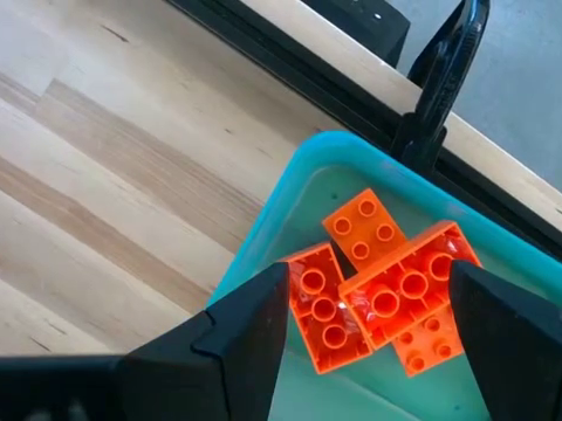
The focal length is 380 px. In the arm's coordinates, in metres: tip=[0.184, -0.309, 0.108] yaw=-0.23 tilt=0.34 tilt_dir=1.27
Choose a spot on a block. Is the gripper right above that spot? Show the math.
Block: pixel (362, 228)
Where the gripper would land: (353, 243)
Error right in the image ≈ 0.004 m
Error up in the image ≈ 0.007 m
Image right, in the arm's axes = (cos(yaw), sin(yaw)) = (cos(-0.23), sin(-0.23)) = (0.974, -0.228)
Image up, in the arm's axes = (-sin(yaw), cos(yaw)) = (0.228, 0.974)
Move = error right × image right + error up × image up = 0.004 × (0.974, -0.228) + 0.007 × (0.228, 0.974) = (0.005, 0.006) m
Target = tip + move = (0.184, -0.309) + (0.005, 0.006) = (0.189, -0.303) m
Distance to move = √(0.005² + 0.006²) = 0.008 m
Lined up (within 0.02 m)? 0.008 < 0.02, so yes
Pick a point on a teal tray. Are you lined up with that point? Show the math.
Teal tray: pixel (368, 391)
Where the gripper would land: (353, 243)
Error right in the image ≈ 0.012 m
Error up in the image ≈ -0.094 m
Image right, in the arm's axes = (cos(yaw), sin(yaw)) = (cos(-0.23), sin(-0.23)) = (0.974, -0.228)
Image up, in the arm's axes = (-sin(yaw), cos(yaw)) = (0.228, 0.974)
Move = error right × image right + error up × image up = 0.012 × (0.974, -0.228) + (-0.094) × (0.228, 0.974) = (-0.010, -0.094) m
Target = tip + move = (0.184, -0.309) + (-0.010, -0.094) = (0.174, -0.403) m
Distance to move = √((-0.010)² + (-0.094)²) = 0.095 m
Lined up (within 0.02 m)? 0.095 ≥ 0.02, so no
